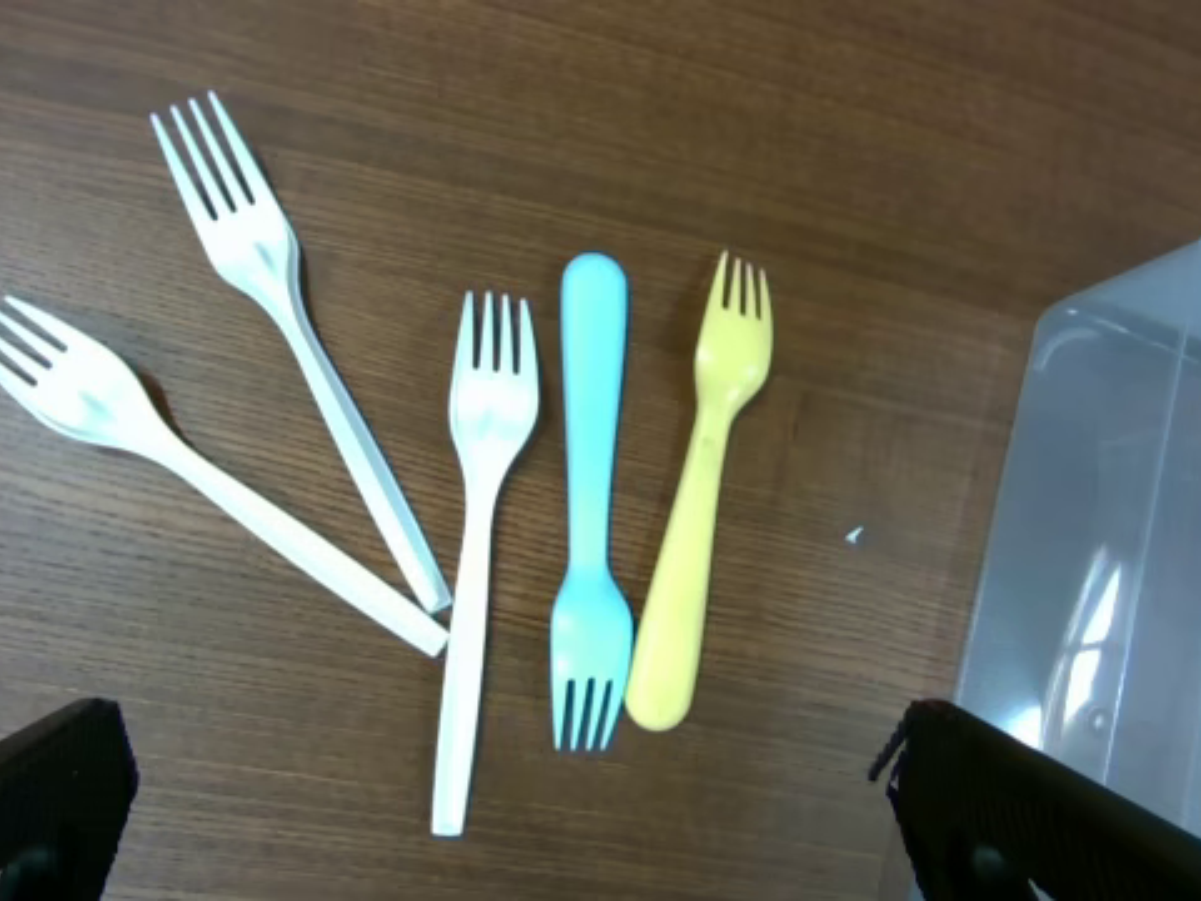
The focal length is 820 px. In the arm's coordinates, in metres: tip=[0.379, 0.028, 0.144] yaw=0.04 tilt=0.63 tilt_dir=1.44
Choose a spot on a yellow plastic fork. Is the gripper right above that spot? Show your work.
Yellow plastic fork: pixel (736, 324)
Spot straight below the gripper: (448, 646)
Offset right in the image ≈ 0.091 m
Offset up in the image ≈ 0.104 m
Image right, in the arm's axes = (cos(yaw), sin(yaw)) = (cos(0.04), sin(0.04)) = (0.999, 0.040)
Image up, in the arm's axes = (-sin(yaw), cos(yaw)) = (-0.040, 0.999)
Move = offset right × image right + offset up × image up = 0.091 × (0.999, 0.040) + 0.104 × (-0.040, 0.999) = (0.087, 0.108) m
Goal = tip + move = (0.379, 0.028) + (0.087, 0.108) = (0.466, 0.136) m
Length of the move = √(0.087² + 0.108²) = 0.139 m
Lined up (within 0.02 m)? 0.139 ≥ 0.02, so no
